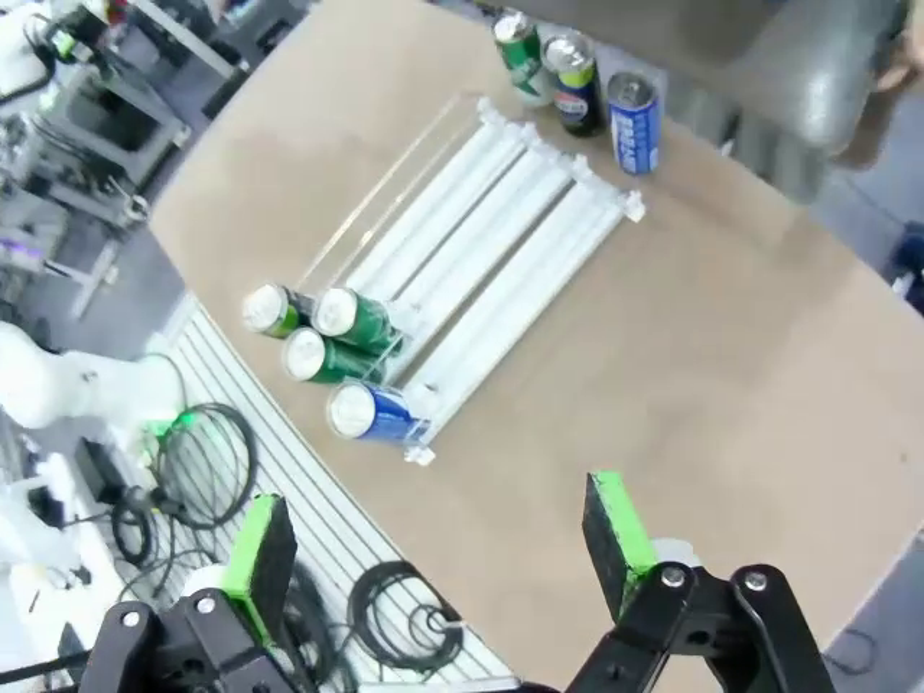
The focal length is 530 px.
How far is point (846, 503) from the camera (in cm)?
42.7
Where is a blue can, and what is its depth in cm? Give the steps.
Position in the image: (364, 412)
Edges: (375, 439), (380, 387)
Size in pixels = sqrt((380 - 375)^2 + (439 - 387)^2) = 52 px
Real size: about 4.8 cm
Distance from the camera = focal length * real size / size in pixels = 530 * 4.8 / 52 = 48.9 cm
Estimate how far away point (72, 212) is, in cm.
236.8
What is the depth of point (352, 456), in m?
0.62
